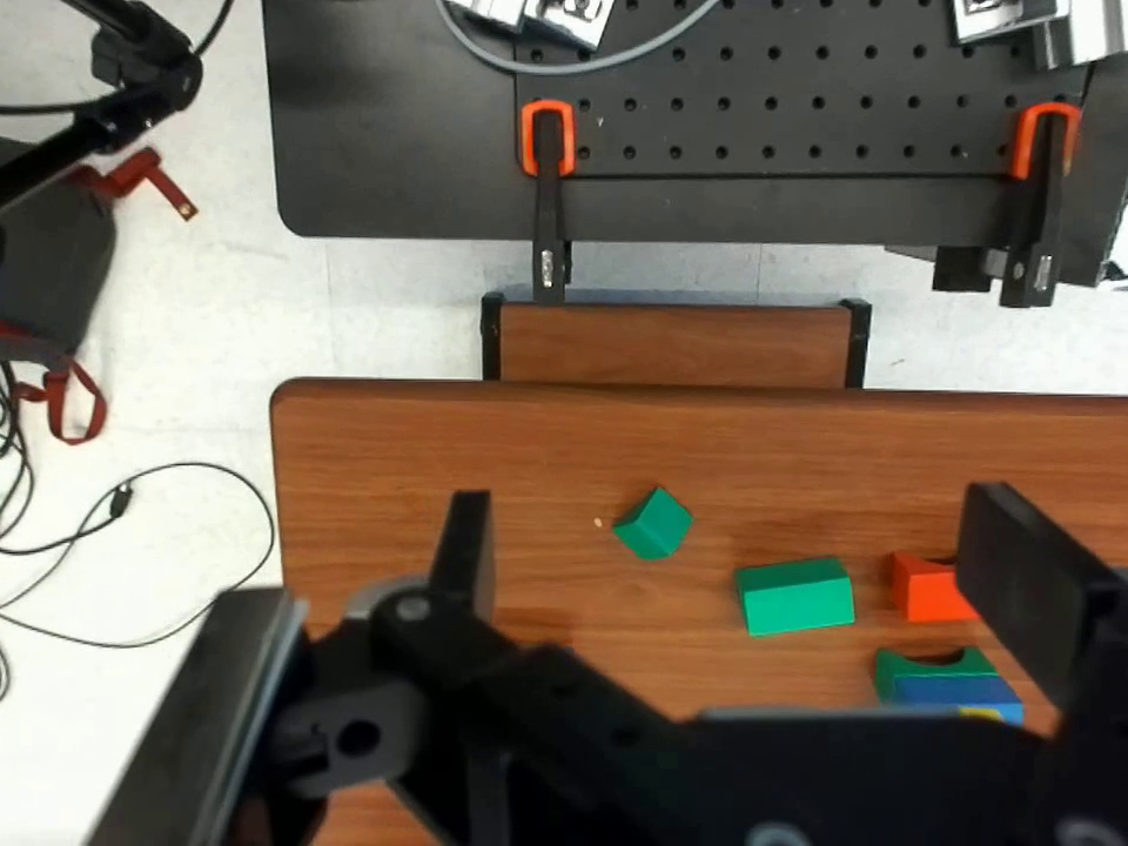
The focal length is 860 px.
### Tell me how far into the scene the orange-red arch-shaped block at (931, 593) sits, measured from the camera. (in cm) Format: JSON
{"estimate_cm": 48.8}

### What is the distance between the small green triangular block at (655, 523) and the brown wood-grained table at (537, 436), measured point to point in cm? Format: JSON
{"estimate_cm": 8.3}

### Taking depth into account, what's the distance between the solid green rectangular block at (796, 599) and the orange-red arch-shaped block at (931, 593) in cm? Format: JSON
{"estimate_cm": 7.5}

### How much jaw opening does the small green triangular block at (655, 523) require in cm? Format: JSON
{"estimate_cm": 3.8}

